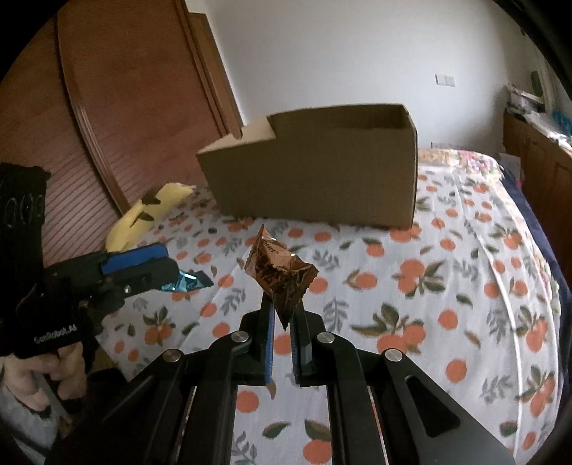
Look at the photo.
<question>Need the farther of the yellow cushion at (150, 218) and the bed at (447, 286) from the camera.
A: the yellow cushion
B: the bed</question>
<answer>A</answer>
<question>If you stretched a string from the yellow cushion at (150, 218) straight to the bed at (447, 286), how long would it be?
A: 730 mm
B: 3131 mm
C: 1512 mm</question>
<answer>A</answer>
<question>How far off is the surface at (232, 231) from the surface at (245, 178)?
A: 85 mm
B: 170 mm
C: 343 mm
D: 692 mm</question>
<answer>A</answer>
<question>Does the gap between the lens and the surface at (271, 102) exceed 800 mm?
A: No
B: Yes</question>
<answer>B</answer>
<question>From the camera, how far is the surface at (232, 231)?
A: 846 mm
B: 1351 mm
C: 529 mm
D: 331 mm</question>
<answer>D</answer>
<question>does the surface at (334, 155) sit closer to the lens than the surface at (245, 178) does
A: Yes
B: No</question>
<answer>A</answer>
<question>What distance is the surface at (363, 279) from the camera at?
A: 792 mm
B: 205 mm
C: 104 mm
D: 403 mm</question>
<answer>B</answer>
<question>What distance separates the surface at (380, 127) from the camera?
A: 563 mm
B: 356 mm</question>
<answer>B</answer>
